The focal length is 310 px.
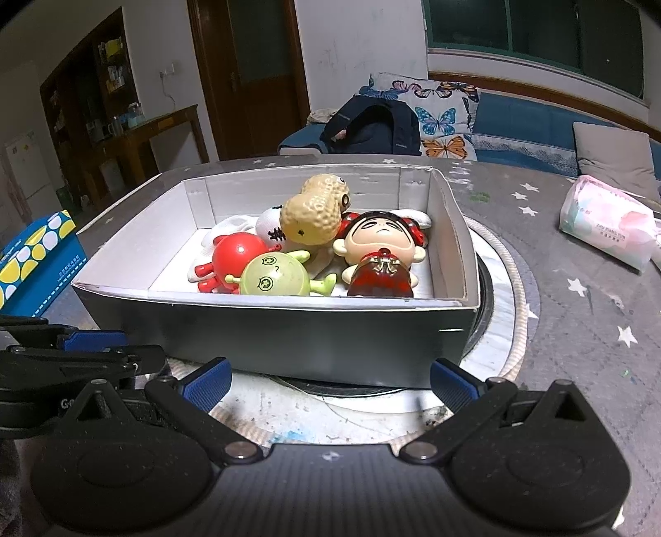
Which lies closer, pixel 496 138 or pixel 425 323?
pixel 425 323

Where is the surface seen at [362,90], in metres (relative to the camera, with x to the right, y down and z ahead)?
(0.182, -1.121, 1.484)

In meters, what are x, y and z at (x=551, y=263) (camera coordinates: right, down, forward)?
(0.214, -0.023, 0.241)

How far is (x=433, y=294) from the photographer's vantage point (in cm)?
23.0

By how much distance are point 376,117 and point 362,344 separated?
120.6 centimetres

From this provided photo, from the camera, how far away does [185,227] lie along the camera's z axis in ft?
1.078

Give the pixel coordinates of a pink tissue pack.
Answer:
(607, 225)

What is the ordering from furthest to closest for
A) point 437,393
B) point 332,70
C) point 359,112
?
point 332,70, point 359,112, point 437,393

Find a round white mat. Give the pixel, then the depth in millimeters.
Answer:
(498,290), 230 millimeters

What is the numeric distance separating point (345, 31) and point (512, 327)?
1.999 meters

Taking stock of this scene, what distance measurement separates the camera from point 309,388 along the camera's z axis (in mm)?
184

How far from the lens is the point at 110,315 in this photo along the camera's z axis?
18.5 centimetres

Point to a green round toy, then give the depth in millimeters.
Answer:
[274, 276], 189 millimeters

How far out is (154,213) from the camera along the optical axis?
0.898ft

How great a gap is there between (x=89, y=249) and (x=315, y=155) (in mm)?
450

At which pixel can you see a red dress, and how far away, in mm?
(382, 257), 192 mm

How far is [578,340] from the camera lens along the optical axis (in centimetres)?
17.2

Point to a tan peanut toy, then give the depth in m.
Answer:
(316, 215), 0.207 m

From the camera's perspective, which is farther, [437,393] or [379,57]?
[379,57]

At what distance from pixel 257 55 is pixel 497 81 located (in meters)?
1.736

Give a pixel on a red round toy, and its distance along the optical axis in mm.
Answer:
(238, 257), 224 mm

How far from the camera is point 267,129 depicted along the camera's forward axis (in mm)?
2170

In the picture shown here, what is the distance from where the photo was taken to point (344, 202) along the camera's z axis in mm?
231
